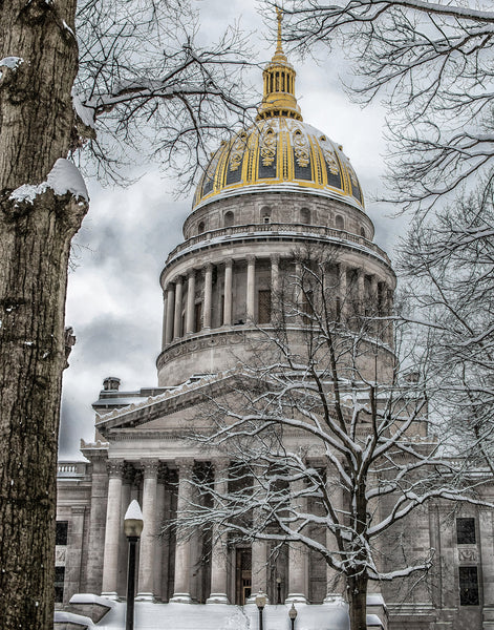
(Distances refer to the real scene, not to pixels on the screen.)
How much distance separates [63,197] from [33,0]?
66.8 inches

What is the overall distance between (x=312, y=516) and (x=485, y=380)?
9235 millimetres

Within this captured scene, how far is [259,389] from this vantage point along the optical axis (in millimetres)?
30969

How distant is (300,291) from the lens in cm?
4619

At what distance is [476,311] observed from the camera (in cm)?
1558

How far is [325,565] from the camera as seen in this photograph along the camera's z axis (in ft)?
159

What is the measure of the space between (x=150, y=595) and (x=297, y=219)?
3168cm

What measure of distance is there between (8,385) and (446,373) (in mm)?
11212

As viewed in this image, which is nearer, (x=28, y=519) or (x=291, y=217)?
(x=28, y=519)

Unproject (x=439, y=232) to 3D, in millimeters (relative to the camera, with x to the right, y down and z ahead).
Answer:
(3001, -1280, 14141)

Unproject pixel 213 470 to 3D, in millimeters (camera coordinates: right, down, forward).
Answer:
(-1797, 8340, 48688)

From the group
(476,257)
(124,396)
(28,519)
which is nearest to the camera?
(28,519)

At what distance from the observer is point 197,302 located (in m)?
66.7

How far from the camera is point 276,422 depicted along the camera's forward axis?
88.5ft

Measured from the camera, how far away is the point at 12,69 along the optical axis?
7.27 m

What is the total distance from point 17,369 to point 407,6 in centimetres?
741

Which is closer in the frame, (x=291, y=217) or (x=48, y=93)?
(x=48, y=93)

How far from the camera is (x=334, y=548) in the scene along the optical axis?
45.3 metres

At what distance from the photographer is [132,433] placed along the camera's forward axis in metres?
48.5

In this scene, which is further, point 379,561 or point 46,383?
point 379,561

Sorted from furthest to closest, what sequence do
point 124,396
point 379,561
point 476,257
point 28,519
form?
point 124,396 → point 379,561 → point 476,257 → point 28,519

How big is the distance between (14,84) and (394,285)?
2501 inches

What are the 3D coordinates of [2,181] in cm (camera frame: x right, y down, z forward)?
(-192, -105, 713)
